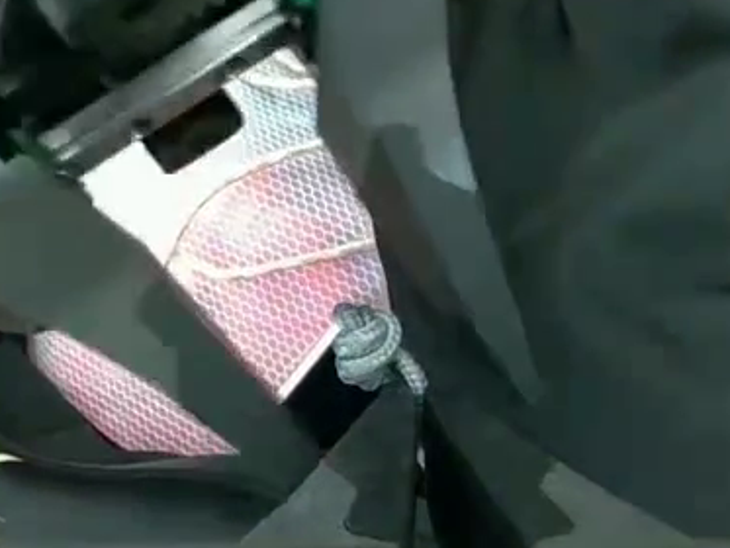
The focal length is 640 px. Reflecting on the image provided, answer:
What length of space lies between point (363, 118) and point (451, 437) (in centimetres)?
5.2

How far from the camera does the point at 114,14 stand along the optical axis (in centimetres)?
9.6

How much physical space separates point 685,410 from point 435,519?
0.285 ft

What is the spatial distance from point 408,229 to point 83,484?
0.115 m

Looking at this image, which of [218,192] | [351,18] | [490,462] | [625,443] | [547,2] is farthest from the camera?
[218,192]

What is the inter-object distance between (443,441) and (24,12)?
87 mm

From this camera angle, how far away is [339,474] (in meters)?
0.071

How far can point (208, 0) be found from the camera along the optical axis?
107mm

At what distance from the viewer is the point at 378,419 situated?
0.290 ft

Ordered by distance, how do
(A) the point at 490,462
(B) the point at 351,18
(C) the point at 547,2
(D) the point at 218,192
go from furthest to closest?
(D) the point at 218,192, (C) the point at 547,2, (B) the point at 351,18, (A) the point at 490,462

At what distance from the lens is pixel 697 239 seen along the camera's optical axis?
15.8 cm

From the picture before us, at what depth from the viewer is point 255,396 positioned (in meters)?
0.103

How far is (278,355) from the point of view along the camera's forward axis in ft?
0.716

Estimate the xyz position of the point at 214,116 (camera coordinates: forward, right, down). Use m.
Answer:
(0.131, -0.031, -0.032)

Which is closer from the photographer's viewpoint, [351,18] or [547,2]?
[351,18]

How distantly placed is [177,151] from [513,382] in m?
0.082

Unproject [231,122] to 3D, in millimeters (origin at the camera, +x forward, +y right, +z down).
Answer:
(134, -28, -32)

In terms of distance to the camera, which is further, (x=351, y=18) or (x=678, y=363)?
(x=678, y=363)

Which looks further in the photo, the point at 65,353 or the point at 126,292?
the point at 65,353

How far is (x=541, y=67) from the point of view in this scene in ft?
0.627

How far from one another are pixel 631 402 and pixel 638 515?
0.095m

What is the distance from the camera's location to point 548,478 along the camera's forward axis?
7.0 centimetres

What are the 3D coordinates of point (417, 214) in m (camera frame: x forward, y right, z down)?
(0.106, 0.009, -0.010)
